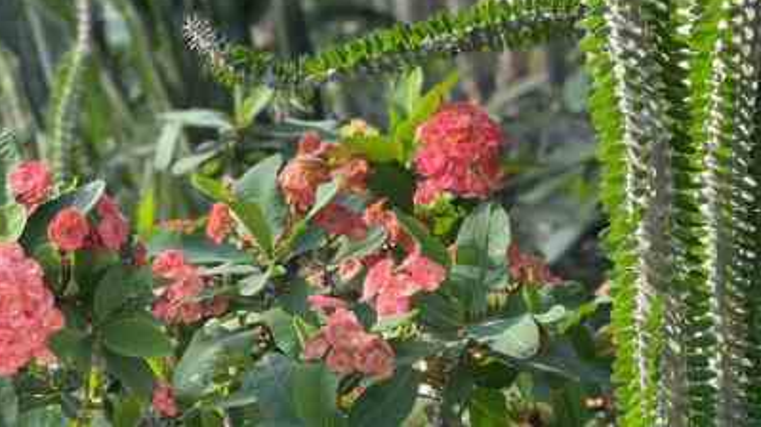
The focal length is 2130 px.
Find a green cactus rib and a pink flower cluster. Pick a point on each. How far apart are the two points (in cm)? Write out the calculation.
Green cactus rib: at (395, 40), depth ≈ 208.0 cm
Pink flower cluster: at (6, 309), depth ≈ 190.5 cm
Offset in the image plane ≈ 43.7 cm
Depth offset = 208.0 − 190.5 = 17.5 cm
Total distance = √(offset in the image plane² + depth offset²) = √(43.7² + 17.5²) = 47.1 cm
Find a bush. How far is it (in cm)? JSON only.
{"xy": [222, 296], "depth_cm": 216.9}
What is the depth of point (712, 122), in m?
1.871
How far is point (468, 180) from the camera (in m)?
2.249
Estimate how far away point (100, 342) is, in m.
2.009
